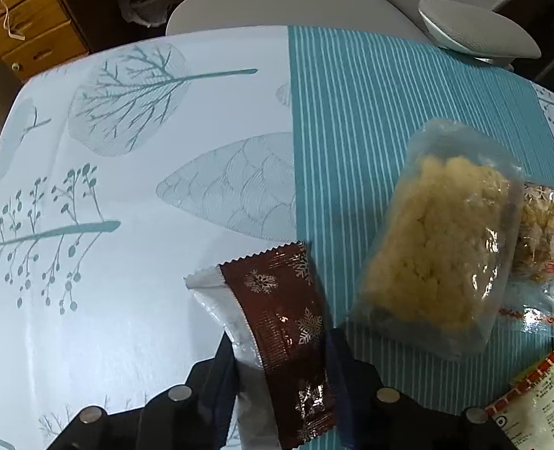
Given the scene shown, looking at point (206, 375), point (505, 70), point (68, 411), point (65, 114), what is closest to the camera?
point (206, 375)

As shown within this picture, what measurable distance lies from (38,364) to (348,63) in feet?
0.829

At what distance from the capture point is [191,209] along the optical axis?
0.138 m

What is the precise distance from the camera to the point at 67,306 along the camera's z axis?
0.123 meters

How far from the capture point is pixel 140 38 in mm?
944

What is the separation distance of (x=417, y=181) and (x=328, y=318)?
6.9 centimetres

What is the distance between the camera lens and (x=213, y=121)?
15.3 centimetres

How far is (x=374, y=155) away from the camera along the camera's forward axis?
149mm

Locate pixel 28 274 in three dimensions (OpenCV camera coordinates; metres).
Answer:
(-0.141, 0.022, 0.127)

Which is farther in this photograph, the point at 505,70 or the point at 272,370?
the point at 505,70

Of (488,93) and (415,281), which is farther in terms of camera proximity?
(488,93)

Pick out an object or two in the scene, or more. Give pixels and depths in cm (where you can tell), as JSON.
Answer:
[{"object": "smaller red-print clear bag", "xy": [541, 234]}, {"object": "desk", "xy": [109, 322], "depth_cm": 12.2}, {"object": "brown snowflake-print packet", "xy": [281, 322], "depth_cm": 10.7}]

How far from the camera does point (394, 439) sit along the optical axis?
2.12 inches

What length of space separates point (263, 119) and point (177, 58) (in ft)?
0.262

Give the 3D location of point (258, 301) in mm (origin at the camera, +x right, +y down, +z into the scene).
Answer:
(-7, 28, 108)

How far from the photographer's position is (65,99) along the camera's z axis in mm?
162

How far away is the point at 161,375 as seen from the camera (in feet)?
0.379

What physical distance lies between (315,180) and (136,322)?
107mm
